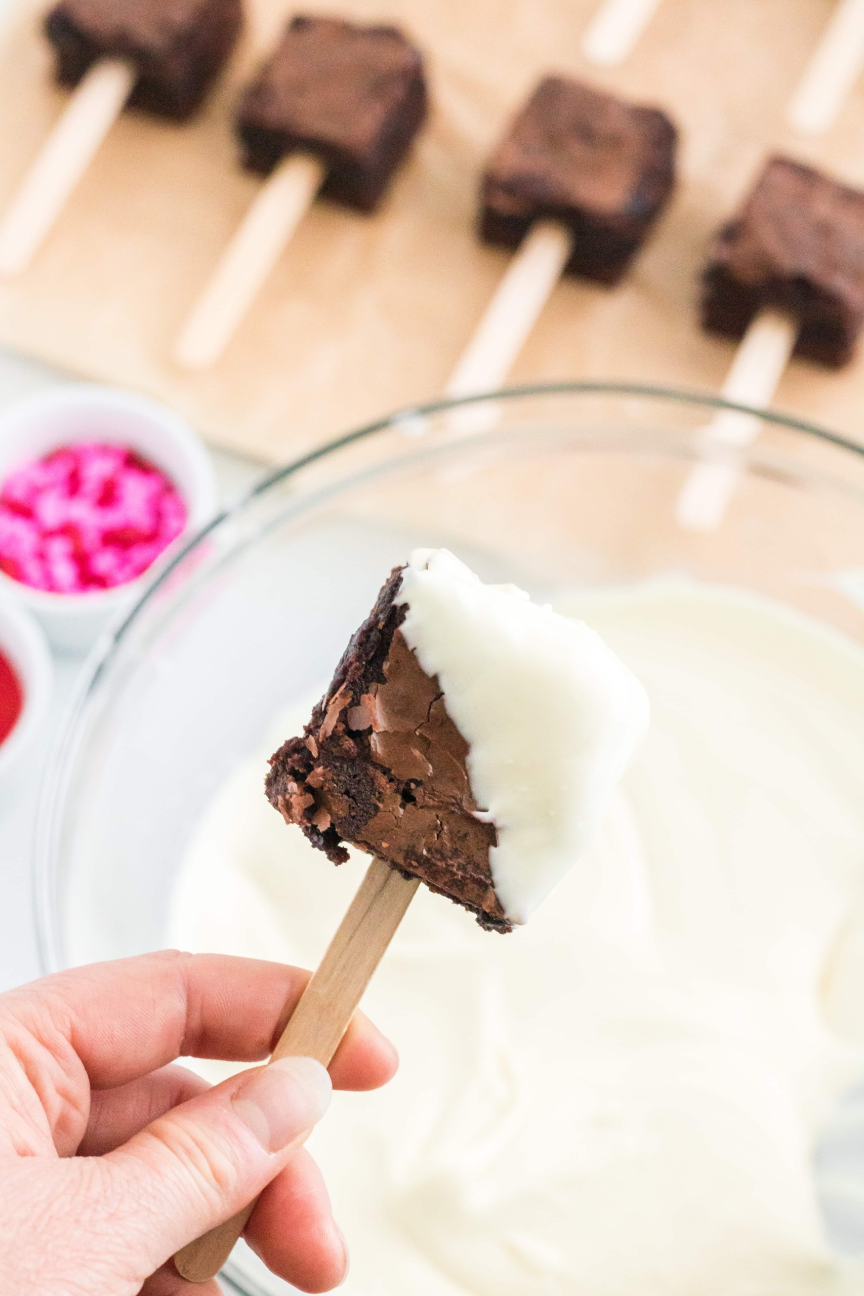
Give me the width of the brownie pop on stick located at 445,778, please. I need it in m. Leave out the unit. 0.05
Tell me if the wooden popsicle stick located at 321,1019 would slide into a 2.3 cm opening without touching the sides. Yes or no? Yes
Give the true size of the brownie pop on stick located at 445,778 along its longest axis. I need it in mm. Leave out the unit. 131
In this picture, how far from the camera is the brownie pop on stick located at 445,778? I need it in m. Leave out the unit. 0.33
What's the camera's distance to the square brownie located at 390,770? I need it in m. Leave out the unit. 0.33
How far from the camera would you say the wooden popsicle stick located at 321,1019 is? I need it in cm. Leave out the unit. 35
